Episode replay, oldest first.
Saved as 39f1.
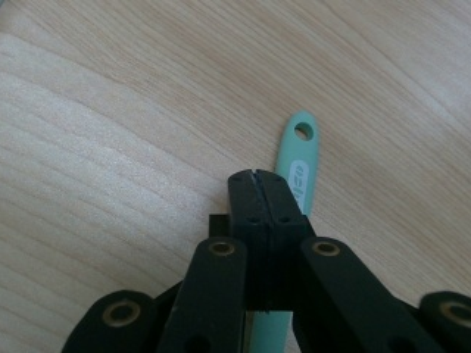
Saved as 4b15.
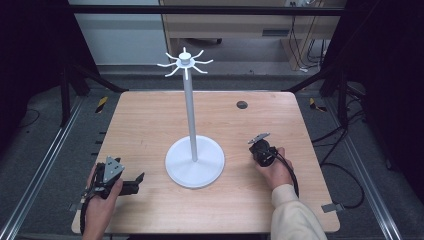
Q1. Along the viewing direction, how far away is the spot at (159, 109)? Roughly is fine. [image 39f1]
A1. Close to 116 millimeters.

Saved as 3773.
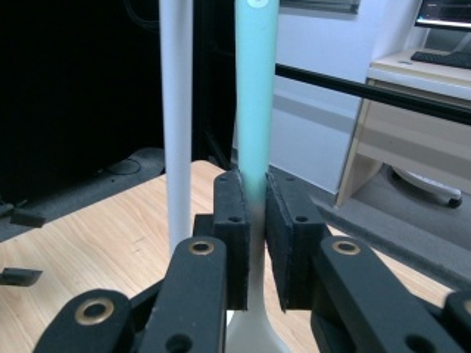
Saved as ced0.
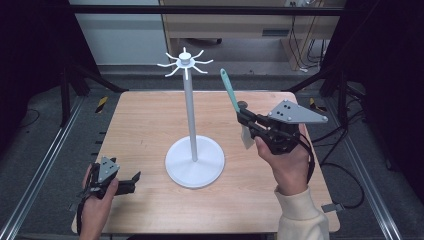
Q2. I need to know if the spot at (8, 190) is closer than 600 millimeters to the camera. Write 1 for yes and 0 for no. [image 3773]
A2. 0

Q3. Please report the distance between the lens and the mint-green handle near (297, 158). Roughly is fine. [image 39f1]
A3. Roughly 119 millimeters.

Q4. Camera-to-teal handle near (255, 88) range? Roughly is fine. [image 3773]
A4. The teal handle near (255, 88) sits about 85 millimeters away.

